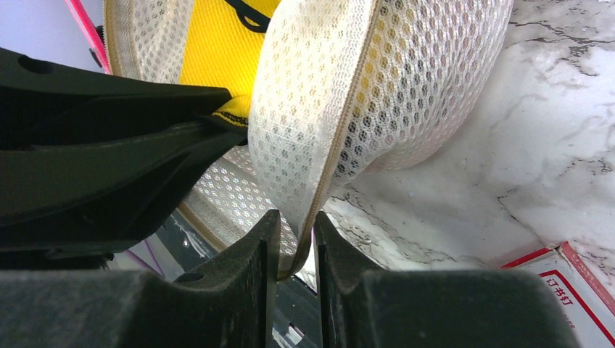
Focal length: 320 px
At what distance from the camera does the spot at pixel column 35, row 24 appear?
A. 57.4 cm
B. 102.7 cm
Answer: A
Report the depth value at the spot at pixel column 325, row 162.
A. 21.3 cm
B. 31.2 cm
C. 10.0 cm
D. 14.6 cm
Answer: C
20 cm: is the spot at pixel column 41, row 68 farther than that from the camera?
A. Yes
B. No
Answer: B
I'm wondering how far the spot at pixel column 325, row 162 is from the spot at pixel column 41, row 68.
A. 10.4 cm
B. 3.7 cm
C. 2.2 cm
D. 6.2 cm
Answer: A
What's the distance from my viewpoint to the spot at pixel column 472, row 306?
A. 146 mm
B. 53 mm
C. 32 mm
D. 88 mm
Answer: C
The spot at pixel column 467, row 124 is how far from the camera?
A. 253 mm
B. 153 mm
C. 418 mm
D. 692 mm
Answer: B
